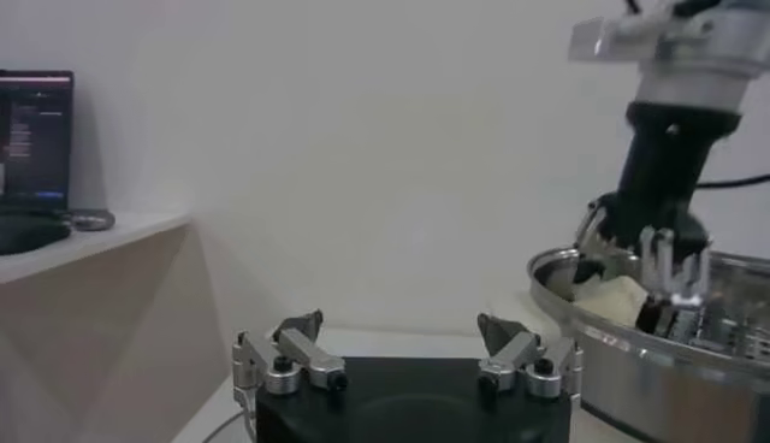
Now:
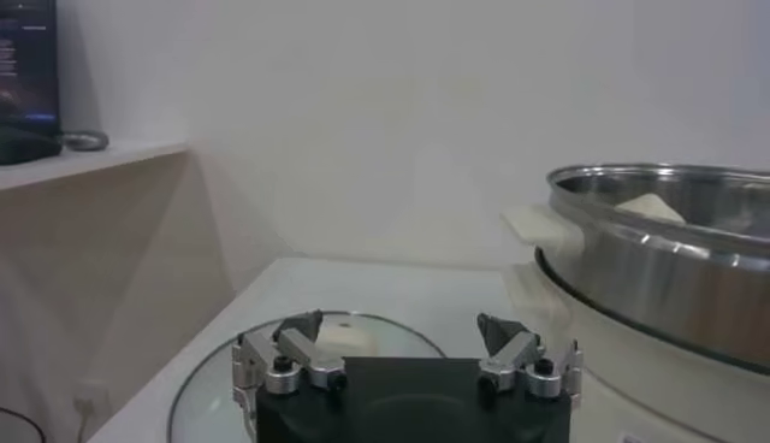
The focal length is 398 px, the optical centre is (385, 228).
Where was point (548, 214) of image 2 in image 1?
[528, 305]
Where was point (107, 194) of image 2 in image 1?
[108, 264]
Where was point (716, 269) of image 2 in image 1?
[682, 376]
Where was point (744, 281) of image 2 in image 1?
[706, 389]
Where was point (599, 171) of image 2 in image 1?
[575, 253]
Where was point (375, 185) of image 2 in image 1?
[370, 255]
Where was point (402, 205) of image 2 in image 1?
[396, 273]
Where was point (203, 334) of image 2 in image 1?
[200, 414]
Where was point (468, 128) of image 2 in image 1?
[457, 200]
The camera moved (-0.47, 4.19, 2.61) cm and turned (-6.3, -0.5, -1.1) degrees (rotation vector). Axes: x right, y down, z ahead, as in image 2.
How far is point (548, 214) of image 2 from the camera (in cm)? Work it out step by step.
Match in image 1: (528, 305)
Lens distortion: small
With the camera's turn undone = (528, 305) rotated by (6.3, 0.5, 1.1) degrees = (529, 263)
Disparity in y = 263 - 214 = 49 px
Pixels from centre = 263 - 228 = 35 px
Depth = (focal length * move down - pixels from centre * move ahead) / disparity = (398 * 4.19 - 35 * 2.61) / 49 = (1667.62 - 91.35) / 49 = 1576.27 / 49 = 32.2 cm
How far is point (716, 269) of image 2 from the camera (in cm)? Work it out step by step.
Match in image 1: (682, 376)
Lens distortion: small
With the camera's turn undone = (682, 376) rotated by (6.3, 0.5, 1.1) degrees = (675, 334)
Disparity in y = 334 - 269 = 65 px
Pixels from centre = 334 - 228 = 106 px
Depth = (focal length * move down - pixels from centre * move ahead) / disparity = (398 * 4.19 - 106 * 2.61) / 65 = (1667.62 - 276.66) / 65 = 1390.96 / 65 = 21.4 cm
